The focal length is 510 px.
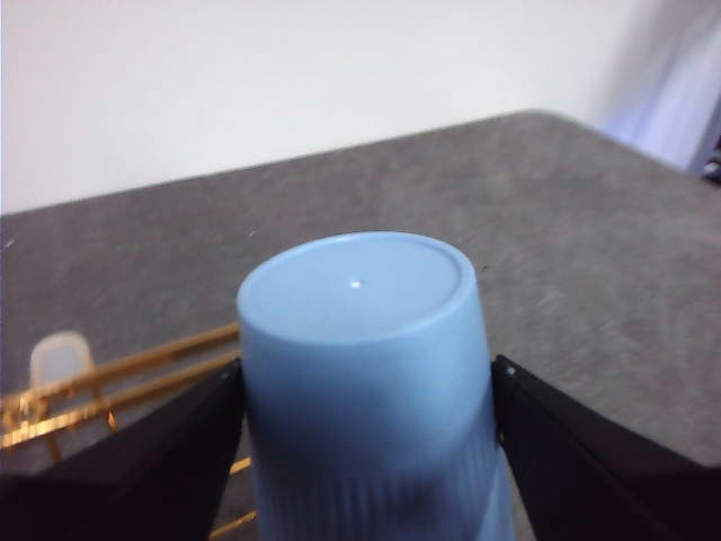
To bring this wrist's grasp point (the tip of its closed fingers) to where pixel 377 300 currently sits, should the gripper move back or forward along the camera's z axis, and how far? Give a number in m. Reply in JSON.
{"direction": "back", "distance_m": 0.025}

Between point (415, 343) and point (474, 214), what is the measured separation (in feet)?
1.649

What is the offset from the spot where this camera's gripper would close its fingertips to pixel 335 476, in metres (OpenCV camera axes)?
(-0.007, 0.014, -0.029)

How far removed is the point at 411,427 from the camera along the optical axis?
10.2 centimetres

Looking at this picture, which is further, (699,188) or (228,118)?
(699,188)

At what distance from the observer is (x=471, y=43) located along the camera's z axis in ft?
2.209

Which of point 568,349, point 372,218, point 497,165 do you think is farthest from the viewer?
point 497,165

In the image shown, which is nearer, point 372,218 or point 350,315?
point 350,315

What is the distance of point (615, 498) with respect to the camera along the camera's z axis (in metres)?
0.079

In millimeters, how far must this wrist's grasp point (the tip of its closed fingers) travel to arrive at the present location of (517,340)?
321

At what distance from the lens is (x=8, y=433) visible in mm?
157

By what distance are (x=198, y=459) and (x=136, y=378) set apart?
12.38 inches

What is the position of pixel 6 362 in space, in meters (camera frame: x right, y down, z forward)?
(-0.278, 0.070, 0.393)

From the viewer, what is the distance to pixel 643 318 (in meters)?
0.455

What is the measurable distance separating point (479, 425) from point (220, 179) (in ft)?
1.873

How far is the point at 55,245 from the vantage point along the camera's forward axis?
513 millimetres

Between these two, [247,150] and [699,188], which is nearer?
[247,150]

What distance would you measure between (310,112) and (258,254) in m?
0.207

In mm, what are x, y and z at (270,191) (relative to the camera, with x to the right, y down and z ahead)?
(-117, -96, 611)

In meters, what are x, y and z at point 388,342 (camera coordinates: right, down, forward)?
(0.004, 0.014, 0.097)

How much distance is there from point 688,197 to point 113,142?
667 mm

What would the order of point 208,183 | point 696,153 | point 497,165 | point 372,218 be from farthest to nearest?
point 696,153 → point 497,165 → point 208,183 → point 372,218

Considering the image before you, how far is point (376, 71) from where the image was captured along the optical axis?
2.069 ft

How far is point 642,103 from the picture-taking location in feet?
3.033

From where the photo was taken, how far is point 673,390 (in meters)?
0.391

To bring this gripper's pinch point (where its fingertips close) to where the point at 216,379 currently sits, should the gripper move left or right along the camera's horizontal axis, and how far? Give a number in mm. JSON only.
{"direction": "left", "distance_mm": 34}
